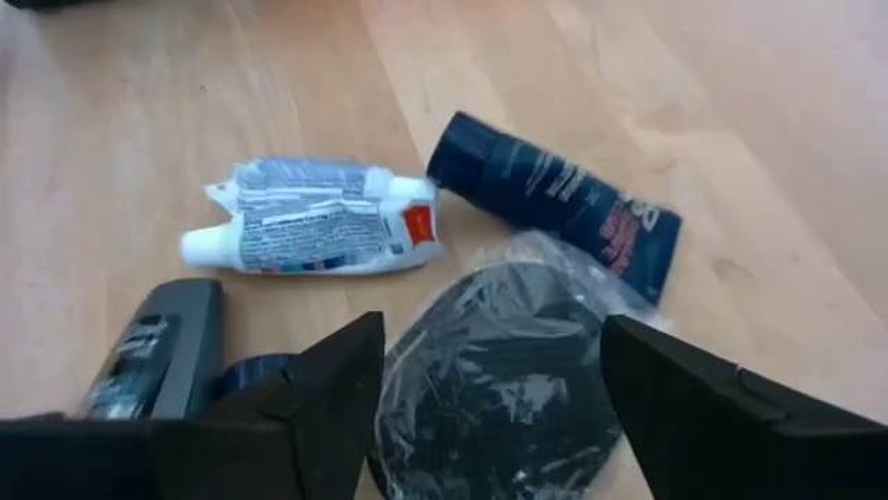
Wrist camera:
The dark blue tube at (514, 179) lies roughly 2.8 inches from the fingertips.
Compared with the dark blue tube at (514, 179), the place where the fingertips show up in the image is lower.
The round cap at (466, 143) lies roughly 3.2 inches from the fingertips.
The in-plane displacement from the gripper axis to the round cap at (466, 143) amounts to 0.1 inches to the left and 1.4 inches up.
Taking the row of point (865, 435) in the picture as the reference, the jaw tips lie above it.
